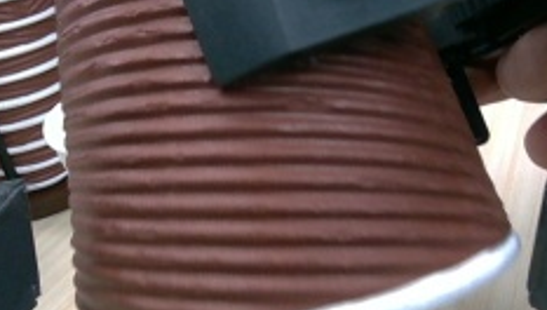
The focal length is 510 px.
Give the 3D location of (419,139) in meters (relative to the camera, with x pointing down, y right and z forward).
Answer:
(-0.002, 0.020, 0.071)

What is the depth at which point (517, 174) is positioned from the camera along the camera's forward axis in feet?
1.016

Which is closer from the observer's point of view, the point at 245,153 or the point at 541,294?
the point at 245,153

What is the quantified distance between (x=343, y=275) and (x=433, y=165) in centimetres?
2.0

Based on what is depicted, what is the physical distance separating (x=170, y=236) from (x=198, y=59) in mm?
23

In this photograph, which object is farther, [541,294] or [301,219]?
[541,294]

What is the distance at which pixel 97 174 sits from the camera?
71 mm

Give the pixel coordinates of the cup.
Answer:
(271, 158)

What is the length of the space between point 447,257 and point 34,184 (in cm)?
28.1

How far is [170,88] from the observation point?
0.218 ft

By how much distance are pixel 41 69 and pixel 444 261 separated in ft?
0.862

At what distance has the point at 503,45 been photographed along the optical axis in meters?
0.133

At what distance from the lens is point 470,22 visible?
12.8 cm

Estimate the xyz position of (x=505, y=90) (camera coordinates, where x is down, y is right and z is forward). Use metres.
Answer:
(-0.017, 0.063, 0.142)

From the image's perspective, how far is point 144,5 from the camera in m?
0.068

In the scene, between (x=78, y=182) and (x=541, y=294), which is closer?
(x=78, y=182)

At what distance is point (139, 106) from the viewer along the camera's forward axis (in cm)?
6.7

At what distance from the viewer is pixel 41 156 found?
0.291 m
